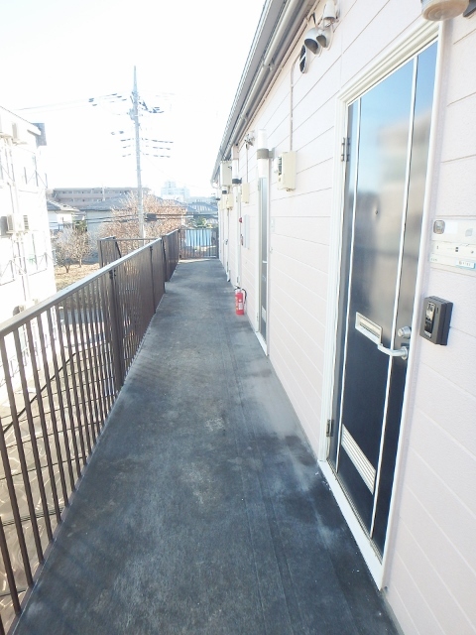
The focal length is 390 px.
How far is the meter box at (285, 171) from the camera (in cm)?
281.5
